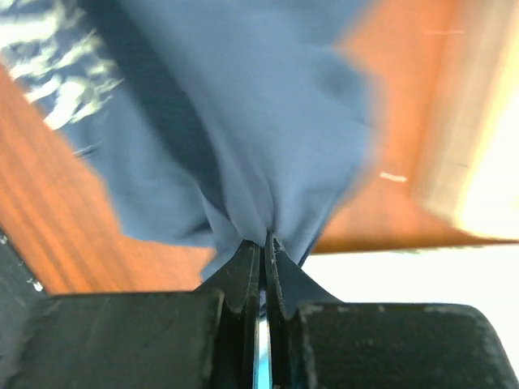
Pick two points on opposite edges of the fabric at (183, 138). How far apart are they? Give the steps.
Actual size ~ 20.5 cm
Opposite edges: (69, 138), (368, 138)
Apparent size = 368 - 69 = 299 px
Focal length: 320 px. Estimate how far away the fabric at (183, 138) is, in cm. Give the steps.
Depth = focal length * actual size / apparent size = 320 * 20.5 / 299 = 21.9 cm
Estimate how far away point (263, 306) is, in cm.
9.8
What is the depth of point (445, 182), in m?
0.219
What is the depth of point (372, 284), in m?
0.289
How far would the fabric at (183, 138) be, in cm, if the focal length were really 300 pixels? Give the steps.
Depth = focal length * actual size / apparent size = 300 * 20.5 / 299 = 20.6 cm
